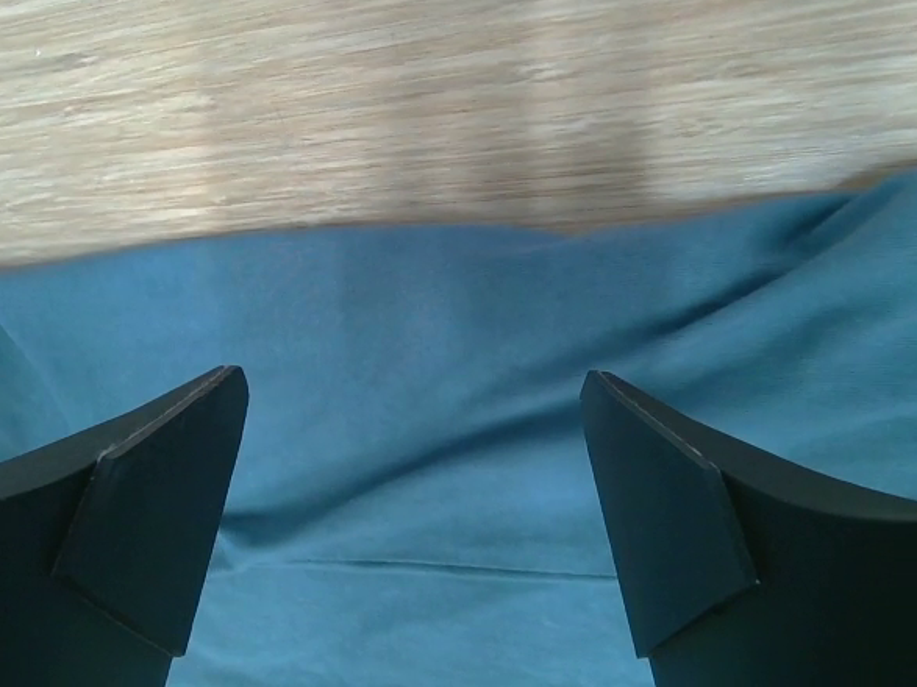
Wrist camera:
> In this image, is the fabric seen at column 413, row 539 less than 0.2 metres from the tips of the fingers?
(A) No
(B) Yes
B
